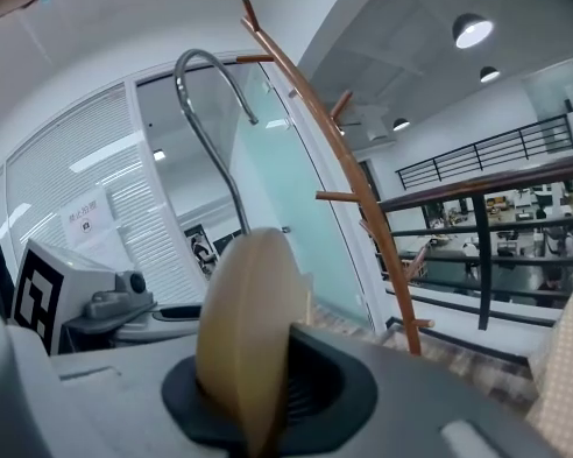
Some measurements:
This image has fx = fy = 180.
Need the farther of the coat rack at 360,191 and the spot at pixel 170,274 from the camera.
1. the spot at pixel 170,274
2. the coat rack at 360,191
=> 1
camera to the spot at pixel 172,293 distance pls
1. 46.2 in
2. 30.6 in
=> 2
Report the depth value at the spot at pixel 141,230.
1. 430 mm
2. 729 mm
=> 2
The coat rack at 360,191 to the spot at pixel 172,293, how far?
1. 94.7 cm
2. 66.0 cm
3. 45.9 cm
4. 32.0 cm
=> 1
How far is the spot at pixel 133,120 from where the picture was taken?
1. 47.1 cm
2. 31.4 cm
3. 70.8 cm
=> 3
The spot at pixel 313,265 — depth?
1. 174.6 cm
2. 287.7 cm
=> 1
